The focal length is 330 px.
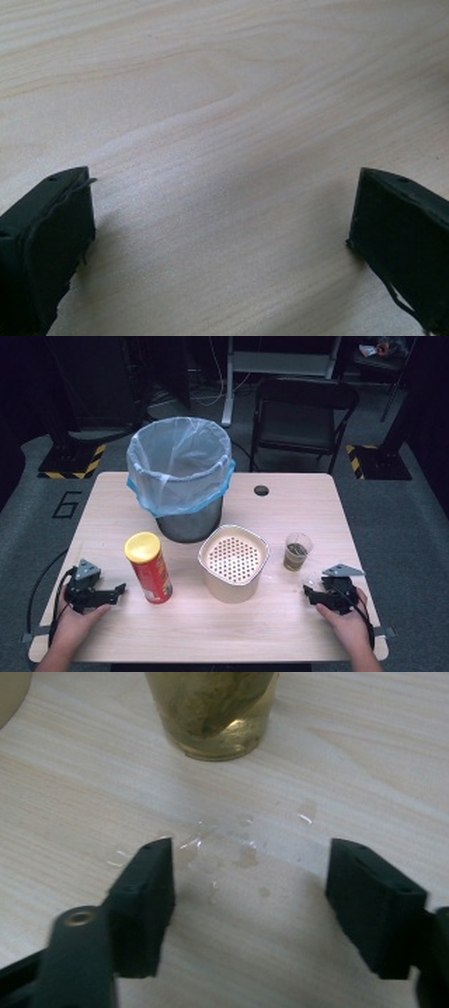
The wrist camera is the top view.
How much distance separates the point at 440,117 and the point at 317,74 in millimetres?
49

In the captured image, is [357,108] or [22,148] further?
[357,108]

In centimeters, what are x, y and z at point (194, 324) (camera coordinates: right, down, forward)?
(-0.8, 4.3, 9.0)

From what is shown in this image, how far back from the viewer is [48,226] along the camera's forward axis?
0.205ft

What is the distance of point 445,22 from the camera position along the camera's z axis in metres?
0.166

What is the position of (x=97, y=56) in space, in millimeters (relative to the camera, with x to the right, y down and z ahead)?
(-54, -48, 137)

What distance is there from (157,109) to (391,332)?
103 mm

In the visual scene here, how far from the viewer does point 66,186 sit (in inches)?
2.89

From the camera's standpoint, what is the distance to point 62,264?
0.221 feet

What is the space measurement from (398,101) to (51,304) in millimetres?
138

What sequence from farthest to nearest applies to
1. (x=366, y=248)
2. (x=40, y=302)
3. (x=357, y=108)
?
(x=357, y=108) > (x=366, y=248) > (x=40, y=302)

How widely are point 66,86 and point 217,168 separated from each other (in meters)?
0.069

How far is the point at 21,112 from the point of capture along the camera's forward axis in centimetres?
11.9

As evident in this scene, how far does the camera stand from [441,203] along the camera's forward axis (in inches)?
2.98

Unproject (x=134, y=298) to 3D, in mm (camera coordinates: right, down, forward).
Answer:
(-26, 37, 92)

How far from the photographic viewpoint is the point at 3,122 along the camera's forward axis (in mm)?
117

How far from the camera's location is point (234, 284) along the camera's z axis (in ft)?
0.317

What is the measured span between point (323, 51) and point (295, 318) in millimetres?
110

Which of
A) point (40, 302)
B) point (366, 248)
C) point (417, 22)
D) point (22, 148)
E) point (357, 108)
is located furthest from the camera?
point (417, 22)

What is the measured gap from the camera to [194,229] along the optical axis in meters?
0.104

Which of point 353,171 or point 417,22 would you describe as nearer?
point 353,171

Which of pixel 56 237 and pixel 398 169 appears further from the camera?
pixel 398 169

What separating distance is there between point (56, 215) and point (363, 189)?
7.6 cm
